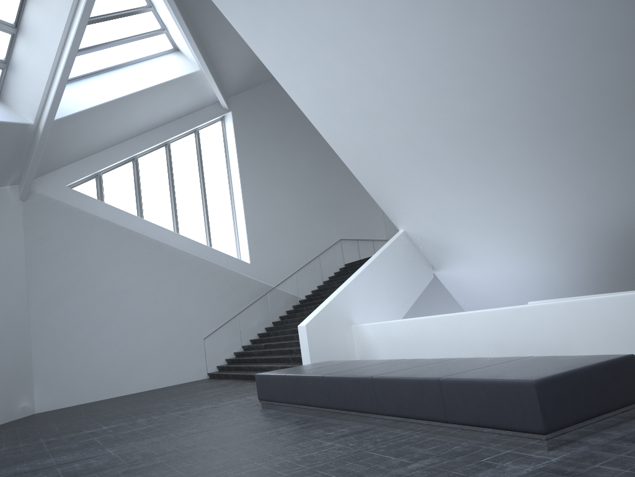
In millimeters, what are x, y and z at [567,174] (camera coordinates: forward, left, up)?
(10378, -4710, 1211)

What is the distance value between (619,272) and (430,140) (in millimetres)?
5170

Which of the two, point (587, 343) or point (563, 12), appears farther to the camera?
point (587, 343)

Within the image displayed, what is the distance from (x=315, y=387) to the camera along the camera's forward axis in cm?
761

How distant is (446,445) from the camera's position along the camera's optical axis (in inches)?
202

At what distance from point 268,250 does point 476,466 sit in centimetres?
1680

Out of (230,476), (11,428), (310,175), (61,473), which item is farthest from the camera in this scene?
(310,175)

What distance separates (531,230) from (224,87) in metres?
12.2

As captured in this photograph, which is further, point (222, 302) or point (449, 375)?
point (222, 302)

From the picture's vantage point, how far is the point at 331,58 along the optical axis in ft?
37.6

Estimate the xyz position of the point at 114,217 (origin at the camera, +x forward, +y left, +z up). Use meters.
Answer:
(16.61, 6.13, 0.63)

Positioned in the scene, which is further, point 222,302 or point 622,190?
point 222,302

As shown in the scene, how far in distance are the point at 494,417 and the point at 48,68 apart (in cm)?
1218

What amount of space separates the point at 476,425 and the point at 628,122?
19.4 feet

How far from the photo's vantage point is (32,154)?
1390 cm

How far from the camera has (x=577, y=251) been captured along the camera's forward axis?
12517 millimetres

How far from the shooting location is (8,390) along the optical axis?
13015mm

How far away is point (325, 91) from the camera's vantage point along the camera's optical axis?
41.8ft

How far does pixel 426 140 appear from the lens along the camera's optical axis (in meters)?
12.1

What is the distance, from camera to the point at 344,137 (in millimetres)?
14107

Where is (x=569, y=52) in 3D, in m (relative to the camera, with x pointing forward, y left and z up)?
(8.00, -3.67, 2.70)

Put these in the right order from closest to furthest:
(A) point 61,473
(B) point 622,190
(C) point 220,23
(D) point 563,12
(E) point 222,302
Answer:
(A) point 61,473
(D) point 563,12
(B) point 622,190
(C) point 220,23
(E) point 222,302

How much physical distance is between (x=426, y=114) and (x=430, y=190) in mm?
3070
